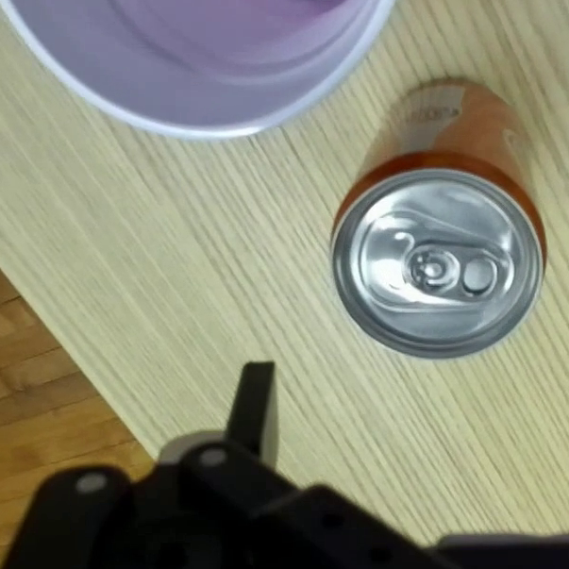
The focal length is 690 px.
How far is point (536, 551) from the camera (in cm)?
9.1
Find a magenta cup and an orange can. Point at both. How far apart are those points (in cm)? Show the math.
Magenta cup: pixel (202, 55), depth ≈ 18.6 cm
Orange can: pixel (437, 246), depth ≈ 17.3 cm
Difference across the image ≈ 8.1 cm
Depth difference = 18.6 - 17.3 = 1.3 cm
Straight-line distance = √(difference across the image² + depth difference²) = √(8.1² + 1.3²) = 8.2 cm
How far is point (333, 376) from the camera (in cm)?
32.3
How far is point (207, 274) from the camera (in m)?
0.310
